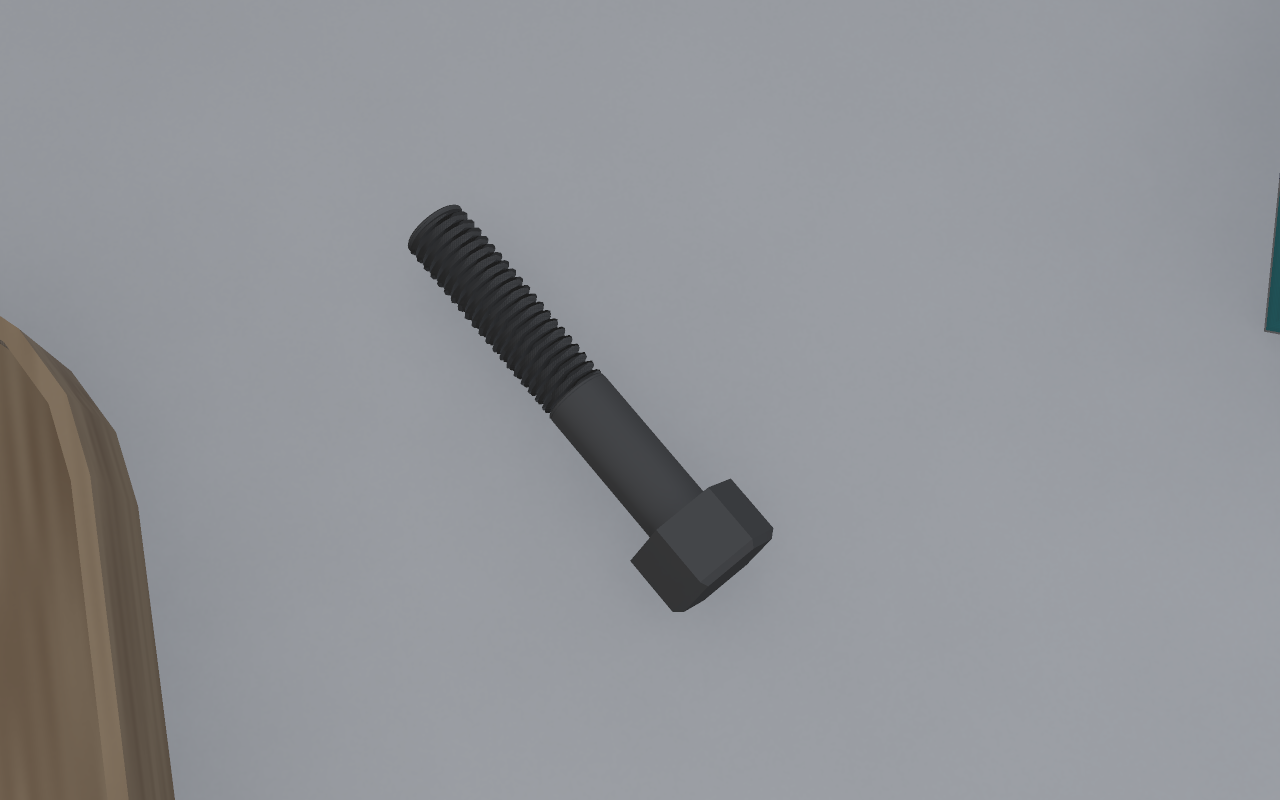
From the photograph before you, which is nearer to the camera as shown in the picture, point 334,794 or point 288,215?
point 334,794

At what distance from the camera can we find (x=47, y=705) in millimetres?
220

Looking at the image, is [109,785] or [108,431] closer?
[109,785]

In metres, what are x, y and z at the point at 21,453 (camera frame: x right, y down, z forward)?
(-0.087, 0.008, 0.229)

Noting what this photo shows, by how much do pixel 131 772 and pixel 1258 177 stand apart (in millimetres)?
180

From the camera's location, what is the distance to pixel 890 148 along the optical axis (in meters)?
0.244

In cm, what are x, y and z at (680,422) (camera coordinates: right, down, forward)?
(0.6, 0.3, 23.3)

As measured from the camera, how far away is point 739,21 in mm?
250

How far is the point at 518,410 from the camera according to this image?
0.234m

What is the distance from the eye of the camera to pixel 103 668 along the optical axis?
0.667ft

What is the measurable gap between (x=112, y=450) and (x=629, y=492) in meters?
0.073

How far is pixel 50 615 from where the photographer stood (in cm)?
22.3

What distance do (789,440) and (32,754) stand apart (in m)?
0.112

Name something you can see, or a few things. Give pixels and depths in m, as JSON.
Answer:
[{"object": "bolt", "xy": [596, 420], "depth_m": 0.220}]

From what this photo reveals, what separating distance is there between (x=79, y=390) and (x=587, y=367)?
0.072 meters

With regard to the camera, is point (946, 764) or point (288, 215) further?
point (288, 215)

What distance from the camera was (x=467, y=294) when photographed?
22.7 centimetres

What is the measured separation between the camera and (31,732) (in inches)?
8.61
